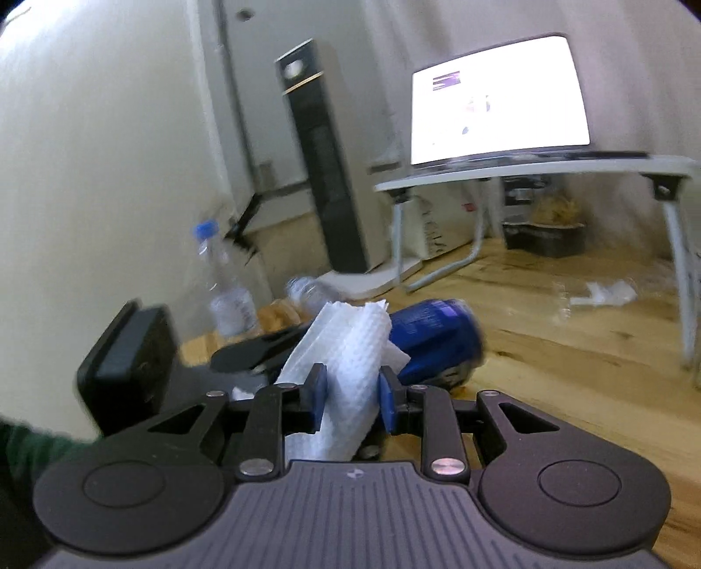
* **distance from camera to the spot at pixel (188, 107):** 24.1 inches
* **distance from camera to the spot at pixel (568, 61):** 9.4 inches
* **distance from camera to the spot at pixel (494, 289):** 20.4 inches
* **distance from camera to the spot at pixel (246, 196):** 28.5 inches
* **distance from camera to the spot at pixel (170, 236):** 25.9 inches
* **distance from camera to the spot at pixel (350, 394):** 4.8 inches
